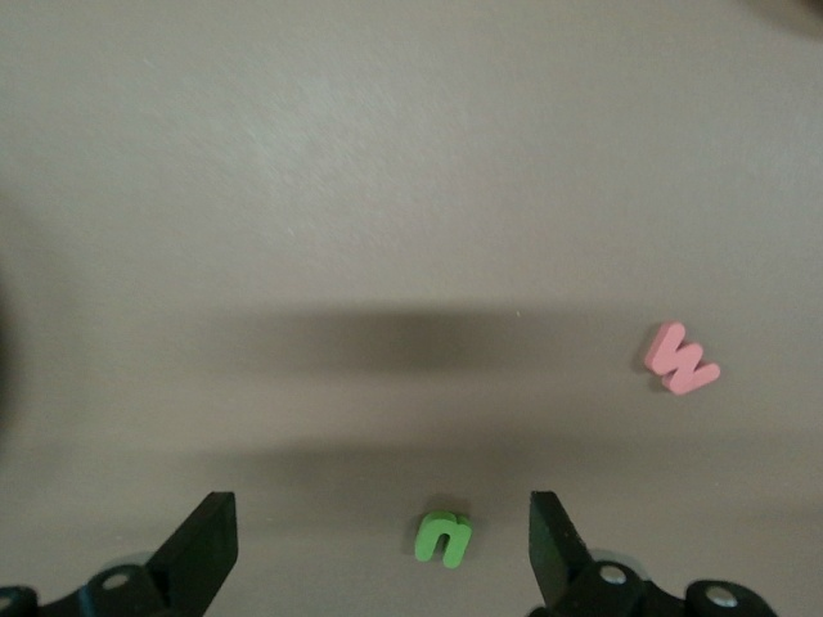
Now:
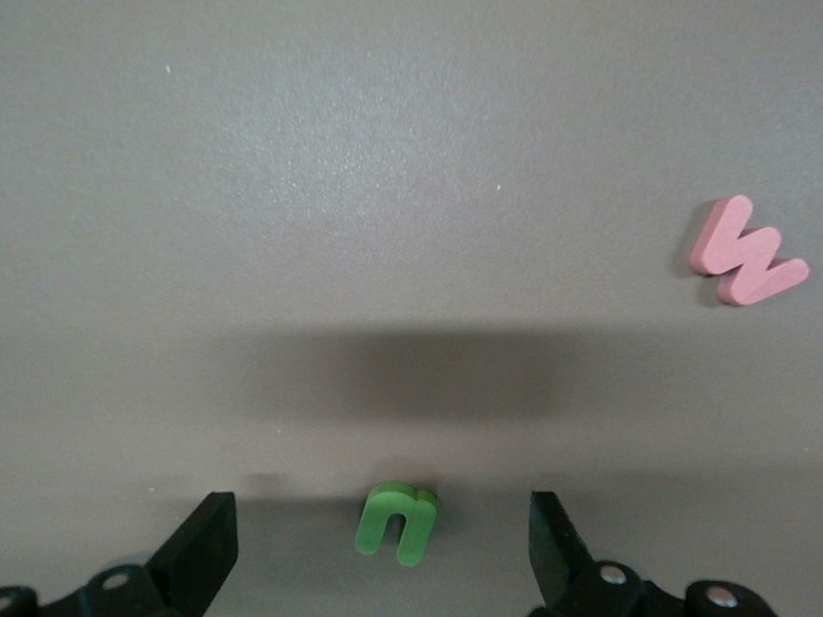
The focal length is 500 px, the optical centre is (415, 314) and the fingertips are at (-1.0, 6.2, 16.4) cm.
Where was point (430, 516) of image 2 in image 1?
[467, 534]
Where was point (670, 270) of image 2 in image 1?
[631, 368]
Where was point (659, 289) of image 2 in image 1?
[624, 380]
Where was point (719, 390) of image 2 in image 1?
[661, 446]
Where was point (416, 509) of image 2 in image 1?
[457, 530]
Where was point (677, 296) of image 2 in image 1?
[635, 385]
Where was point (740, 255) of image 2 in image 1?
[676, 362]
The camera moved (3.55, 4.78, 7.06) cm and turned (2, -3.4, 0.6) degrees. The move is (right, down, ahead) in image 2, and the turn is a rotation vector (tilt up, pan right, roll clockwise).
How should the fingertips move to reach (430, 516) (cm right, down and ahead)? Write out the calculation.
In image 1: (467, 534)
Lens distortion: small
With the camera's turn undone = (467, 534) rotated by (-2, 3.4, -0.6) degrees = (501, 556)
Parallax in x = 501 - 430 = 71 px
Pixels from centre = 501 - 415 = 86 px
Depth = (focal length * move right - pixels from centre * move ahead) / parallax = (500 * 3.55 - 86 * 7.06) / 71 = (1775 - 607.16) / 71 = 1167.84 / 71 = 16.4 cm
Right of the camera = (x - centre x) * depth / focal length = (430 - 415) * 16.4 / 500 = 0.5 cm
Down from the camera = (y - centre y) * depth / focal length = (516 - 314) * 16.4 / 500 = 6.6 cm
From the fingertips = (right, down, depth) - fingertips = (0.5, 6.6, 16.4) - (-1.0, 6.2, 16.4) = (1.5, 0.4, 0.0) cm
Would closing now pinch that exact spot? yes
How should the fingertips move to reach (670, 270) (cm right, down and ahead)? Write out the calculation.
In image 1: (631, 368)
Lens distortion: small
With the camera's turn undone = (631, 368) rotated by (-2, 3.4, -0.6) degrees = (669, 385)
Parallax in y = 385 - 270 = 115 px
Pixels from centre = 385 - 314 = 71 px
Depth = (focal length * move down - pixels from centre * move ahead) / parallax = (500 * 4.78 - 71 * 7.06) / 115 = (2390 - 501.26) / 115 = 1888.74 / 115 = 16.4 cm
Right of the camera = (x - centre x) * depth / focal length = (670 - 415) * 16.4 / 500 = 8.4 cm
Down from the camera = (y - centre y) * depth / focal length = (270 - 314) * 16.4 / 500 = -1.4 cm
From the fingertips = (right, down, depth) - fingertips = (8.4, -1.4, 16.4) - (-1.0, 6.2, 16.4) = (9.4, -7.6, 0.0) cm
Would closing now pinch that exact spot? no
